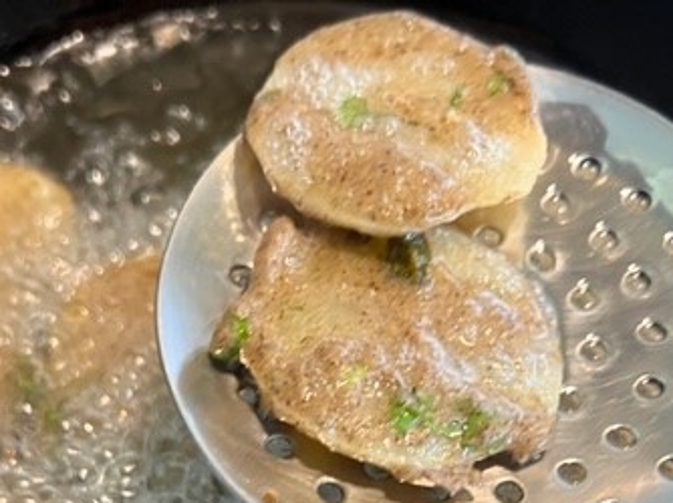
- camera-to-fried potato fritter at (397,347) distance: 12.9 inches.
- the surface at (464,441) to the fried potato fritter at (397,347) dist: 0.8 inches.
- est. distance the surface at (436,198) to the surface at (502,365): 1.3 inches.
